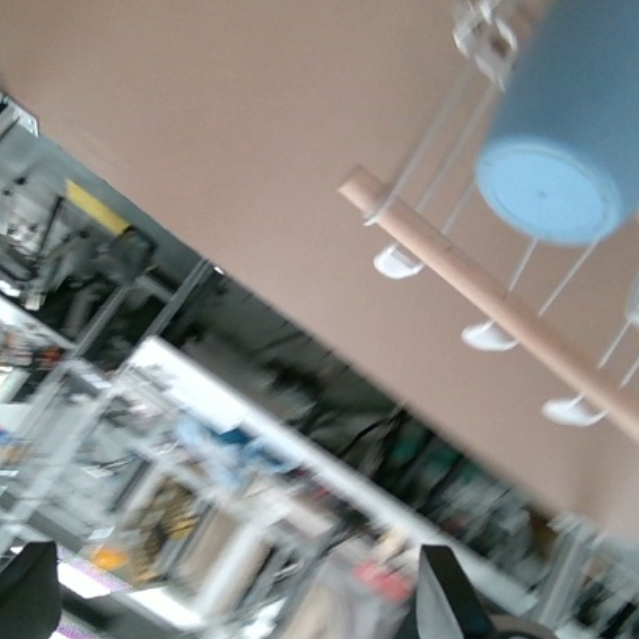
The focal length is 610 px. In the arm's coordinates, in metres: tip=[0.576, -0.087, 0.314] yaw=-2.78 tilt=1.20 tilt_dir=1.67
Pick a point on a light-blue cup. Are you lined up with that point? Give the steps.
Light-blue cup: at (619, 107)
Spot straight below the gripper: (491, 164)
Error right in the image ≈ 0.027 m
Error up in the image ≈ 0.026 m
Image right, in the arm's axes = (cos(yaw), sin(yaw)) = (cos(-2.78), sin(-2.78)) = (-0.935, -0.354)
Image up, in the arm's axes = (-sin(yaw), cos(yaw)) = (0.354, -0.935)
Move = error right × image right + error up × image up = 0.027 × (-0.935, -0.354) + 0.026 × (0.354, -0.935) = (-0.016, -0.034) m
Target = tip + move = (0.576, -0.087) + (-0.016, -0.034) = (0.560, -0.121) m
Distance to move = √((-0.016)² + (-0.034)²) = 0.038 m
Lined up (within 0.02 m)? 0.038 ≥ 0.02, so no
